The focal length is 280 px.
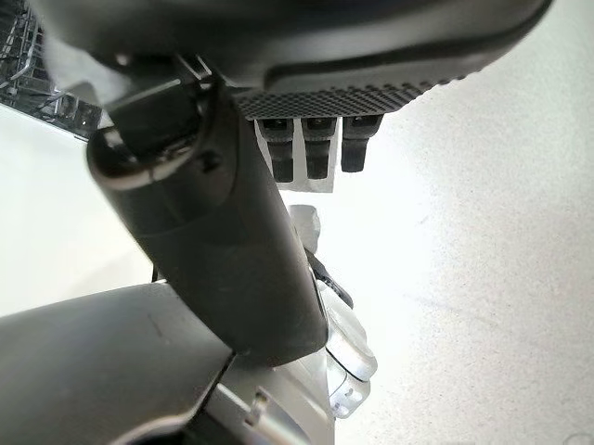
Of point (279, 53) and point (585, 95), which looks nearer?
point (279, 53)

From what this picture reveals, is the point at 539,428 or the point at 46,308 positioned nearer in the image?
the point at 46,308

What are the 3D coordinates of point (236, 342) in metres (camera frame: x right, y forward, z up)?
(-0.018, 0.086, -0.034)

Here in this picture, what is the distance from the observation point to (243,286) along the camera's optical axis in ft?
0.23

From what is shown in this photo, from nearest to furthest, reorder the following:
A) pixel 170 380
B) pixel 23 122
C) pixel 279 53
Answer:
1. pixel 279 53
2. pixel 170 380
3. pixel 23 122

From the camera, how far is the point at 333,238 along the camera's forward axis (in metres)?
0.61

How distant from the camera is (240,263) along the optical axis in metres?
0.07

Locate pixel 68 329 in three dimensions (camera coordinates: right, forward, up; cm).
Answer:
(-6.3, 7.7, -2.7)

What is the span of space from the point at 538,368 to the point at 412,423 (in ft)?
0.86

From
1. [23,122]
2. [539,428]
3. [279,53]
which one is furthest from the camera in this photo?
[539,428]

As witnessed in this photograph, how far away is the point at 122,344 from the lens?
2.99 inches

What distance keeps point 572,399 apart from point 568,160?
0.46 m

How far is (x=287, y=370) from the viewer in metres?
0.11

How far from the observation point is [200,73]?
48mm

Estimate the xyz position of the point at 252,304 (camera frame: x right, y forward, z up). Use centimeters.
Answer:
(-1.2, 7.7, -2.0)

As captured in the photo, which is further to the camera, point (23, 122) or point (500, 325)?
point (500, 325)

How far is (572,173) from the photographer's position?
0.55 metres

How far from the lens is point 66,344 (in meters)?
0.07

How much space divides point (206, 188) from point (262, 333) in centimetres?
5.4

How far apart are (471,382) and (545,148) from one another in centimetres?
48.8

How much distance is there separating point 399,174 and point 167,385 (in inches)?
23.83

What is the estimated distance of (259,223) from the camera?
0.06 m

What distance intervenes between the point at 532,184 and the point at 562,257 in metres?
0.15
